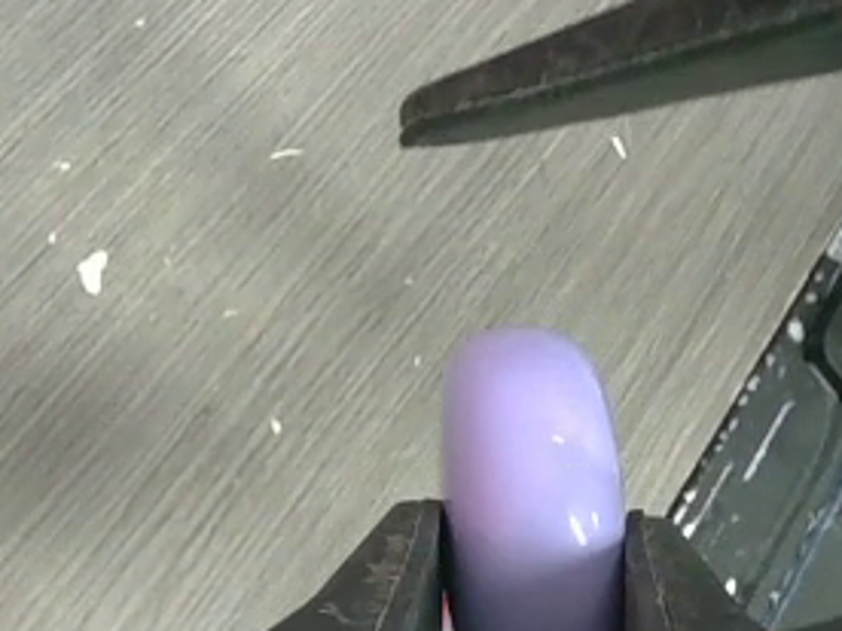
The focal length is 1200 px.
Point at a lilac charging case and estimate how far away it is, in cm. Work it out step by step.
Location: (535, 498)
Edges: (446, 524), (623, 524)
Span in pixels = 623 − 446 = 177 px
Real span ≈ 2.0 cm
Depth = focal length × real span ÷ span in pixels = 1200 × 2.0 ÷ 177 = 13.6 cm
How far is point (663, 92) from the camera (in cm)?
15.4
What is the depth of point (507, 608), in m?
0.13
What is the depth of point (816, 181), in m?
0.47
